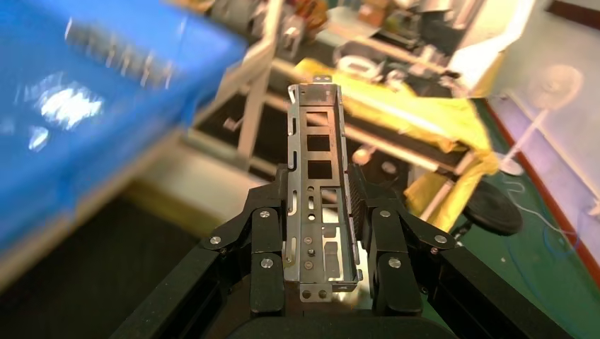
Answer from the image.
which farther the point at column 563, row 268 or the point at column 103, row 25:
the point at column 563, row 268
the point at column 382, row 178 behind the point at column 451, row 138 (depth):
45.5 centimetres
depth at the point at column 524, row 317:
7.8 centimetres
distance between the point at column 451, row 138 and the point at column 88, row 232:
92.1 centimetres
nearest pick (the point at column 324, row 41, the point at column 88, row 232):
the point at column 88, row 232
est. distance the point at column 563, row 268 to the point at column 324, row 41:
302.9 centimetres
the point at column 382, row 178–the point at column 103, row 25 distance:
121.6 centimetres
